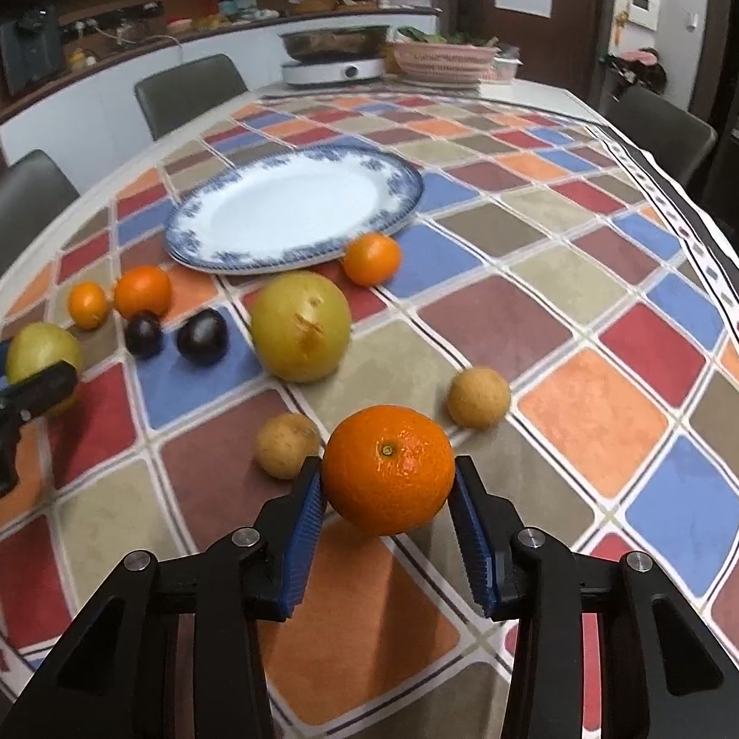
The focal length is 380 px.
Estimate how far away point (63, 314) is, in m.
0.224
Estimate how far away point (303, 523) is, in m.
0.085
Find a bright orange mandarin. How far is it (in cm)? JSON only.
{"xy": [386, 479], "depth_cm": 9.7}
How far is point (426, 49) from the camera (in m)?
0.551
